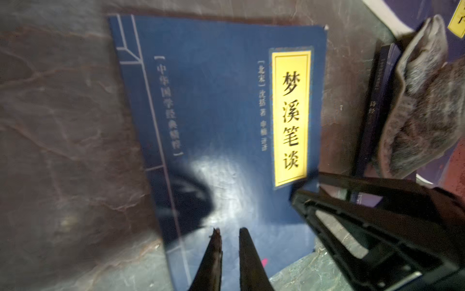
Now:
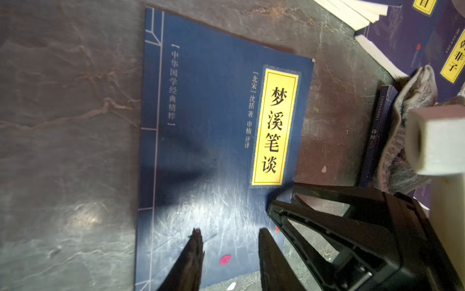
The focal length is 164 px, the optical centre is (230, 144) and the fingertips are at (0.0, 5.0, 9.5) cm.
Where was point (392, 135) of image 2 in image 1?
[395, 106]
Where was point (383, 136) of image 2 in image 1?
[383, 109]
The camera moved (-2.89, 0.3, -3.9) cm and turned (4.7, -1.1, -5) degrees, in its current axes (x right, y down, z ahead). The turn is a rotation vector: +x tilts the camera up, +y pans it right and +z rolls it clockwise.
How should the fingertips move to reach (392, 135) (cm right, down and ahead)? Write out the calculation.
Match in image 1: (395, 106)
Lens distortion: small, but non-square pixels can throw off triangulation
Estimated depth ≈ 22.2 cm
Right of the camera ≈ 22.1 cm
Down from the camera ≈ -1.1 cm
Offset = (right, down, depth) - fingertips = (22.1, -1.1, 22.2) - (0.0, 5.0, 9.5) = (22.1, -6.1, 12.7) cm
Between the fingers? no
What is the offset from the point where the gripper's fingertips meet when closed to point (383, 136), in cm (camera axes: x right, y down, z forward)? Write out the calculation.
Match in image 1: (383, 109)
Lens distortion: small
With the camera's turn undone = (383, 109) rotated by (-4.7, 1.1, 5) degrees = (389, 136)
Disparity in x = 389 - 383 = 6 px, too small to triangulate
Estimated depth ≈ 23.6 cm
Right of the camera ≈ 22.1 cm
Down from the camera ≈ -1.0 cm
Offset = (right, down, depth) - fingertips = (22.1, -1.0, 23.6) - (0.0, 5.0, 9.5) = (22.1, -6.0, 14.1) cm
Between the fingers? no
